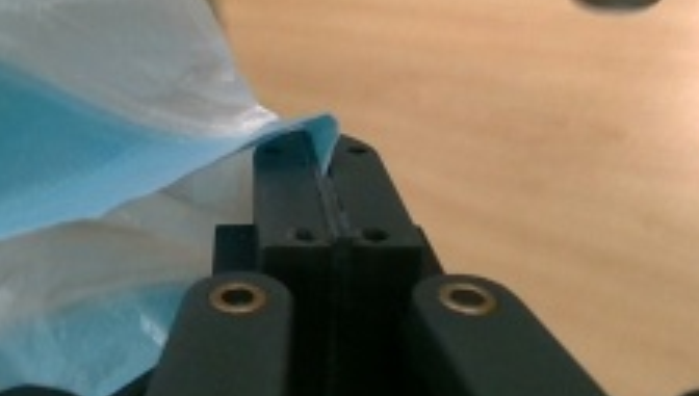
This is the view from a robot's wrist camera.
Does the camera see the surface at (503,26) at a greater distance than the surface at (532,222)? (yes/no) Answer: Yes.
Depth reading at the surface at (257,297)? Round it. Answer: 7 cm.
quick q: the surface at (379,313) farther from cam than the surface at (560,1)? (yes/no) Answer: No.
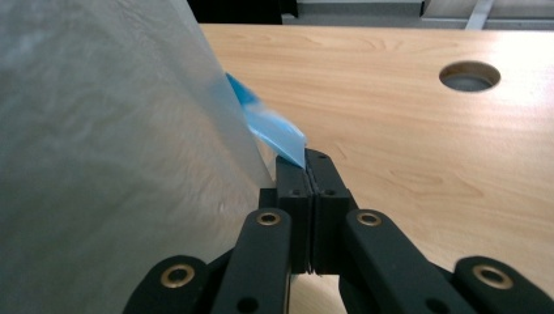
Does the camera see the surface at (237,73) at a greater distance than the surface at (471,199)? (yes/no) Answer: Yes.
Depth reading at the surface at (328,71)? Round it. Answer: 33 cm.
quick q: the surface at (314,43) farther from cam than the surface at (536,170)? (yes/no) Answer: Yes.
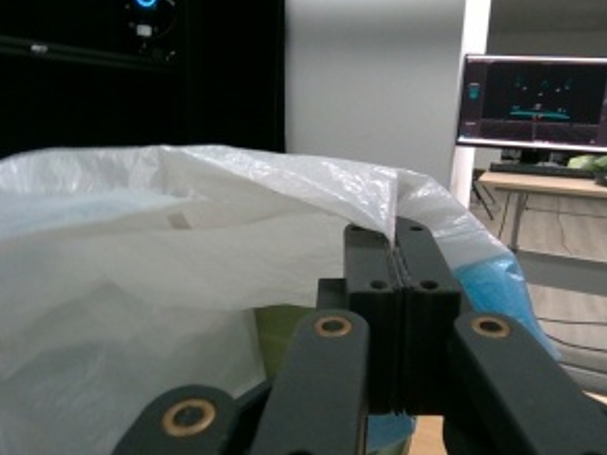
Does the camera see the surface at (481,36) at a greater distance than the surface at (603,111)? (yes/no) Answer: Yes.
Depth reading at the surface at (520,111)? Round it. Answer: 170 cm.
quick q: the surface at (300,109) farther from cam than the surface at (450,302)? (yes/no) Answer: Yes.
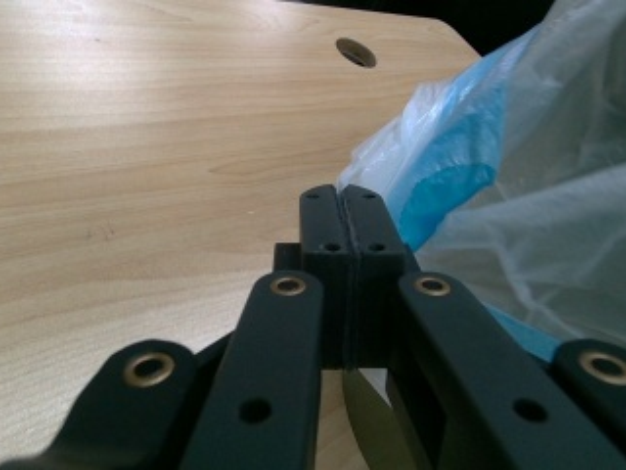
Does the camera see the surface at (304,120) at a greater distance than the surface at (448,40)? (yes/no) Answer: No.
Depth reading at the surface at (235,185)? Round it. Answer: 27 cm.
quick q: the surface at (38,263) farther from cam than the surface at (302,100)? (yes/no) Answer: No.
